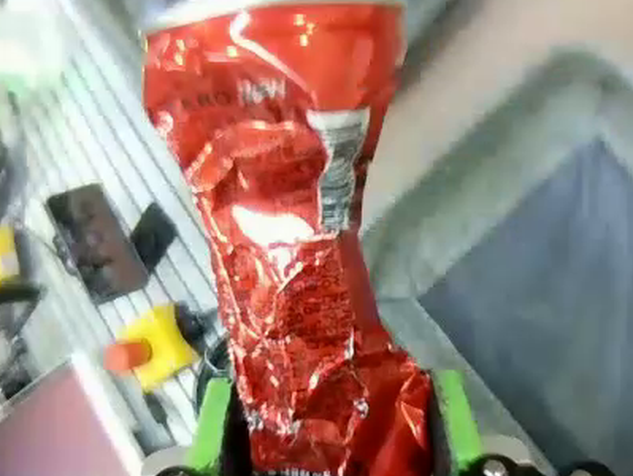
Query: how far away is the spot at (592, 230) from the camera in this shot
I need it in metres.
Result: 0.327
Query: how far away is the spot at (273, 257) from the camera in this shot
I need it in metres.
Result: 0.125
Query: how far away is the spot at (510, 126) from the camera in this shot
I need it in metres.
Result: 0.328
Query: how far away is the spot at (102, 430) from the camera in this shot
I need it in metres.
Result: 0.672
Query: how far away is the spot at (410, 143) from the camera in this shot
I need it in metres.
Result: 0.388
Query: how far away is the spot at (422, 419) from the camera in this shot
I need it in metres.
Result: 0.129
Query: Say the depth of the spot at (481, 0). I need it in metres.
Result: 0.360
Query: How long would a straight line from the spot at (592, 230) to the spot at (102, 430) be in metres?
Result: 0.615
